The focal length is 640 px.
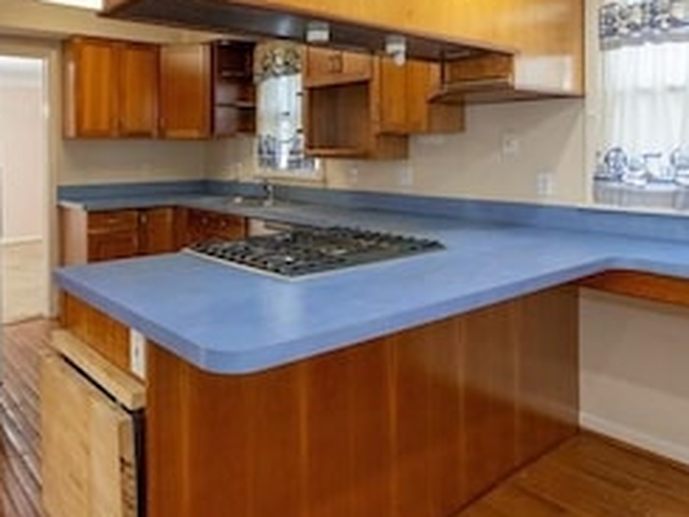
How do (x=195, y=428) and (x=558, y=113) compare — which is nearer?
(x=195, y=428)

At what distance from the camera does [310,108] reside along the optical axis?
3.99 m

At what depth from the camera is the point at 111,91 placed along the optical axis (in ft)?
14.8

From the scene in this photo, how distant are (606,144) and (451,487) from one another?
162cm

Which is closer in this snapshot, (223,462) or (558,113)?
(223,462)

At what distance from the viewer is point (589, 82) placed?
3028 mm

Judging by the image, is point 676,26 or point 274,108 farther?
point 274,108

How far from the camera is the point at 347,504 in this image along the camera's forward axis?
2204 millimetres

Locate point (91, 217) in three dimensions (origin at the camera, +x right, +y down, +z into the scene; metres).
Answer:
(-1.87, -0.33, 4.47)

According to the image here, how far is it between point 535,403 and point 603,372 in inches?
17.5

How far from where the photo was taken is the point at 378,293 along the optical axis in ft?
5.78

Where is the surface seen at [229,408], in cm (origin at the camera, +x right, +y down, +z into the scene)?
(-33, 38, 178)

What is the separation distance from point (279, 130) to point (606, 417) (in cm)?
281

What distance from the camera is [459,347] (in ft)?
8.64

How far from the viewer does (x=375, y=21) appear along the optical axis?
6.46 feet

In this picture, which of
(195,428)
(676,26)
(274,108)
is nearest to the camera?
(195,428)

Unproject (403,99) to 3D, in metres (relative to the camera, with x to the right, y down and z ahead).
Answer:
(0.27, -0.83, 3.20)

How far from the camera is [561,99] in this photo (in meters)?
3.12

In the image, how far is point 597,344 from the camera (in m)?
3.33

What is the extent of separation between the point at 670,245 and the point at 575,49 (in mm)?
951

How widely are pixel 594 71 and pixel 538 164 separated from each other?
1.65ft

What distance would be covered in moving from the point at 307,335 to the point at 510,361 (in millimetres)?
1731

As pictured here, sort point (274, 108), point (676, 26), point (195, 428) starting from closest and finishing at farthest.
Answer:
point (195, 428) < point (676, 26) < point (274, 108)
